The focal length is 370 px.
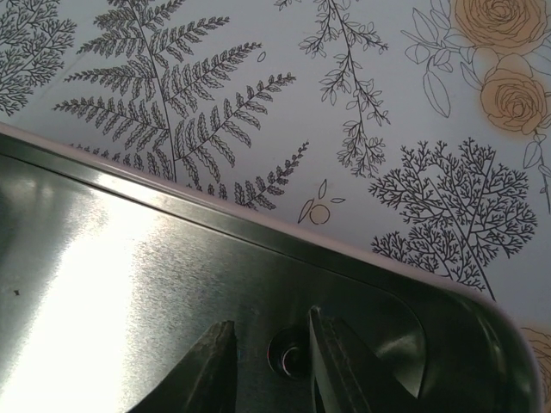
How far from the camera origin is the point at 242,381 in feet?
0.384

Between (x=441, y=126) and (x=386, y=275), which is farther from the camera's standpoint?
(x=441, y=126)

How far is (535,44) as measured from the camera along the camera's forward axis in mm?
151

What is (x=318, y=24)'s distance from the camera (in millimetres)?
152

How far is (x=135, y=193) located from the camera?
4.96 inches

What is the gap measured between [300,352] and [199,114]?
0.093m

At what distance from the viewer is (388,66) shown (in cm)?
14.8

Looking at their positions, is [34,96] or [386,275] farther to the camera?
[34,96]

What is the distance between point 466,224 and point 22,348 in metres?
0.158

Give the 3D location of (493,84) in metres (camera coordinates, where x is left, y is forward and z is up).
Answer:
(-0.087, 0.147, 0.048)

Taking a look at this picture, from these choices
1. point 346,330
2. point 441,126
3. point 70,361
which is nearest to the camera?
point 346,330

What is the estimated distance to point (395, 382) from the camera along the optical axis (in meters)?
0.061

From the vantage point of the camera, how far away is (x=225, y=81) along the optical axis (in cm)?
14.6

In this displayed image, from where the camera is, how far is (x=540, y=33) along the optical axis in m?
0.152

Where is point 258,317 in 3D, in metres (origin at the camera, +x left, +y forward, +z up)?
(0.006, 0.121, -0.036)

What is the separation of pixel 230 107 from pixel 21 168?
78 millimetres

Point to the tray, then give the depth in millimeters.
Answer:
(79, 258), 125 millimeters

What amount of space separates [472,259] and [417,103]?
0.204ft
